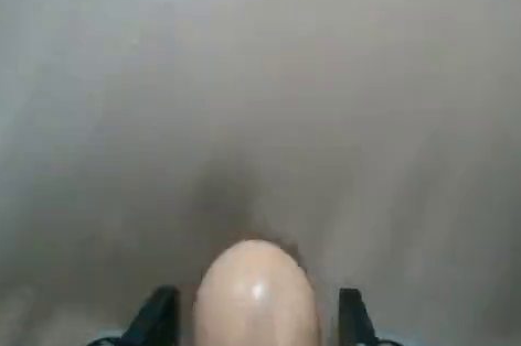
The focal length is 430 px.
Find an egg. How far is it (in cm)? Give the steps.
Location: (256, 321)
Edge pixels: (195, 335), (319, 330)
Apparent size = √((319 - 195)² + (335 - 330)²) = 124 px
Physical size ≈ 3.8 cm
Distance = focal length · physical size / apparent size = 430 · 3.8 / 124 = 13.2 cm
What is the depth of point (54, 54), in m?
0.140
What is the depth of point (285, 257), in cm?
13.6
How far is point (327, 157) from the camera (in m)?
0.160
